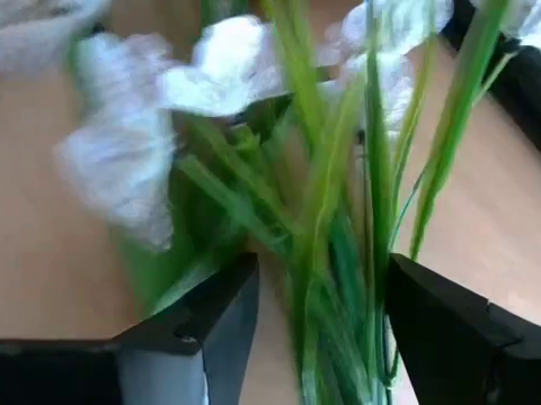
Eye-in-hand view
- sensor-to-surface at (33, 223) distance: 10.1 cm
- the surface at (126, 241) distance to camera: 10.2 cm
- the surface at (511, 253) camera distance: 12.1 cm
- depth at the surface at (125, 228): 9.8 cm
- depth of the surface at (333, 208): 9.9 cm
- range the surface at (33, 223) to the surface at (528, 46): 15.9 cm
